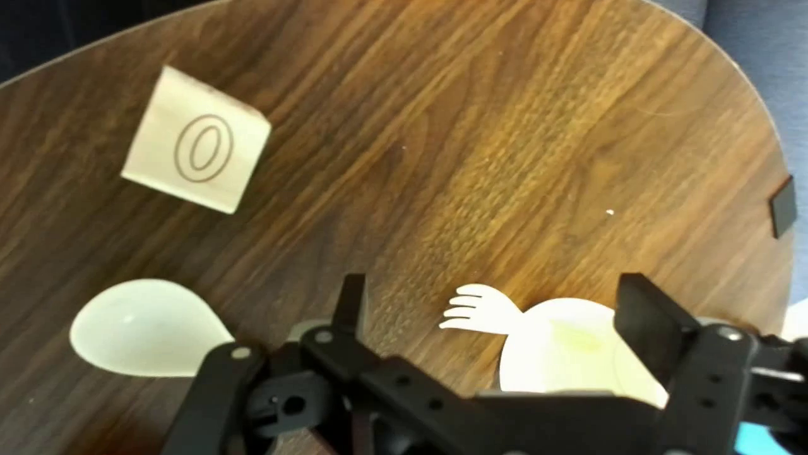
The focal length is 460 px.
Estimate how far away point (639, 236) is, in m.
0.304
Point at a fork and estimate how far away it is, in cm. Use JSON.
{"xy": [495, 316], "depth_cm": 26.5}
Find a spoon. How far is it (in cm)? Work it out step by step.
Location: (148, 329)
Endpoints: (151, 279), (151, 377)
Span in the image = 377 - 279 = 98 px
Actual span: about 3.7 cm
Distance from the camera = focal length * actual span / span in the image = 460 * 3.7 / 98 = 17.4 cm
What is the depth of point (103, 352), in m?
0.159
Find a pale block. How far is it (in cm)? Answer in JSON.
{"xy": [197, 142], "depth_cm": 13.1}
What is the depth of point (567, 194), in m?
0.257
